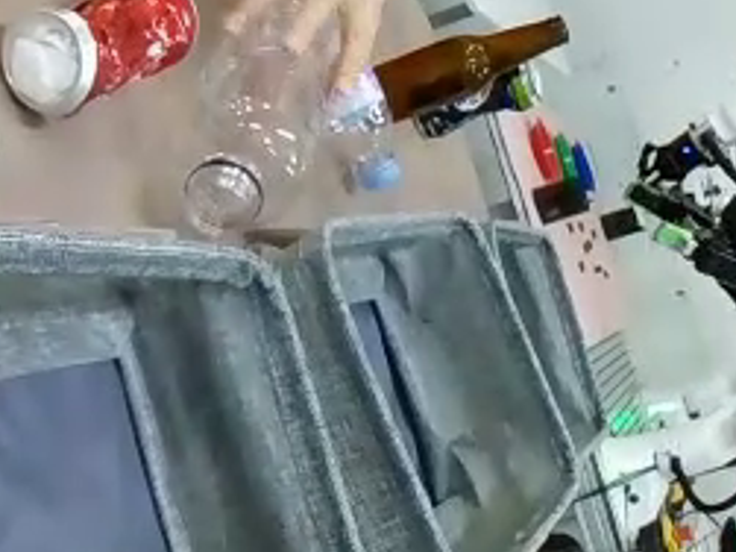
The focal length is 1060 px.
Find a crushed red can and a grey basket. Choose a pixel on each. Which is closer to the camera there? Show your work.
Crushed red can: pixel (115, 39), depth ≈ 48.8 cm
Grey basket: pixel (541, 268), depth ≈ 111.5 cm
Comparison: 48.8 < 111.5
Closer to the camera: crushed red can
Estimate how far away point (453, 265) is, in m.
0.793
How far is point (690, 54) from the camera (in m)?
3.563
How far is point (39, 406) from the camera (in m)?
0.415
